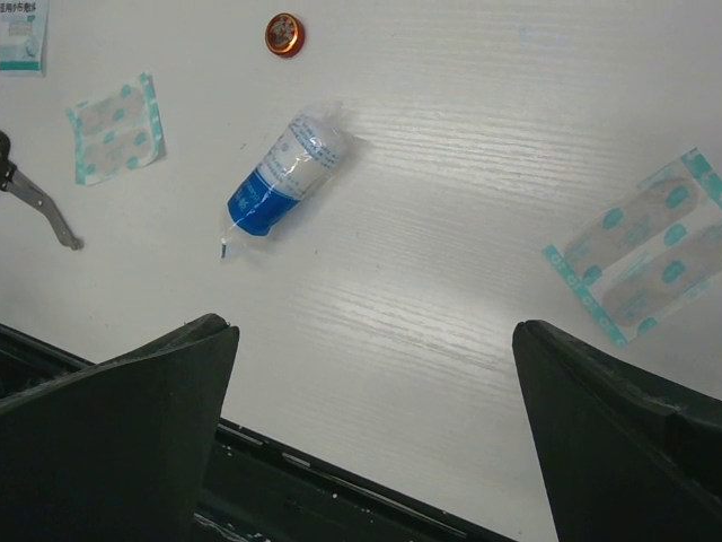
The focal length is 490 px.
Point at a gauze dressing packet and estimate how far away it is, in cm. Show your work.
Pixel: (678, 237)
Endpoints: (627, 198), (695, 298)
Size in the image = sqrt((695 - 627)**2 + (298 - 198)**2) = 121 px
Real size ~ 6.0 cm
Distance = focal length * real size / size in the image = 490 * 6.0 / 121 = 24.3 cm
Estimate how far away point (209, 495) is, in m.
0.362
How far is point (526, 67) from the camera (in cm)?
26.3
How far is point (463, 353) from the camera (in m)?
0.287
